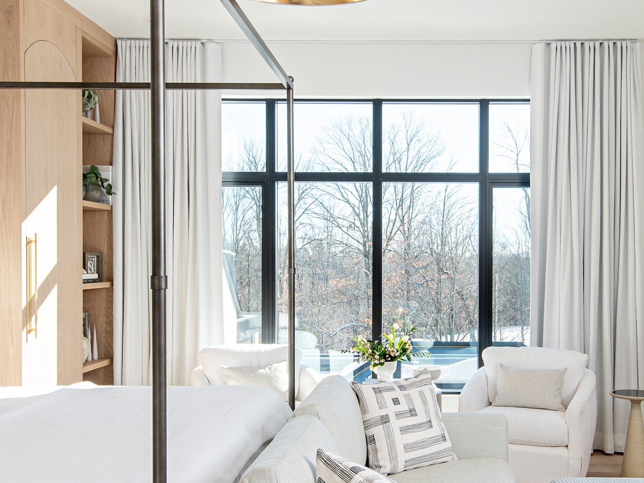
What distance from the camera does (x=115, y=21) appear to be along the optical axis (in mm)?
4796

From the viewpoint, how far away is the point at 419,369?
16.7 feet

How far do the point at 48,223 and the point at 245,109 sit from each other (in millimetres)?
1664

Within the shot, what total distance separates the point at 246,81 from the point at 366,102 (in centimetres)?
82

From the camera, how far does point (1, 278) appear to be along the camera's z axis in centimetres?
397

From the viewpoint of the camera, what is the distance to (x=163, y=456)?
1585 millimetres

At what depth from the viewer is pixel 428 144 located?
5192 mm

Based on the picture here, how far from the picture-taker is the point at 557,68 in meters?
4.78

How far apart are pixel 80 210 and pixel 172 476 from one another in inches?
118

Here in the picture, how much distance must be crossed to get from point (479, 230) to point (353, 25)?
1.58m

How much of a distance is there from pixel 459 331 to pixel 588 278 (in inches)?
37.9

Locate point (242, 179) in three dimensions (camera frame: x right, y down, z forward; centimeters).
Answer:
(-52, -42, 530)

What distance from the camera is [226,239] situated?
5289 millimetres

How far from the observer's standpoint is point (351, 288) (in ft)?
17.2

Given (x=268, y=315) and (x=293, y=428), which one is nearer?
(x=293, y=428)

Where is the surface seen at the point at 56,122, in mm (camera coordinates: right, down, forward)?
(-1406, -633, 4336)

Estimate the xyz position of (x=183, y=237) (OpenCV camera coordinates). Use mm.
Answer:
(-865, -15, 5013)

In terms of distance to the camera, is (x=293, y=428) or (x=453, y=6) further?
(x=453, y=6)

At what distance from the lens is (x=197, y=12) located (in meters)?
4.55

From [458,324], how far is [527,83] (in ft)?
5.52

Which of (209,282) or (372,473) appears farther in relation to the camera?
(209,282)

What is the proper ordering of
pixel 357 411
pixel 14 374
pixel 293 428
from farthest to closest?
pixel 14 374, pixel 357 411, pixel 293 428

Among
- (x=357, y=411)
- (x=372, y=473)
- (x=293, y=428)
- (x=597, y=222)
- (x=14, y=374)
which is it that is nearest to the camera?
(x=372, y=473)
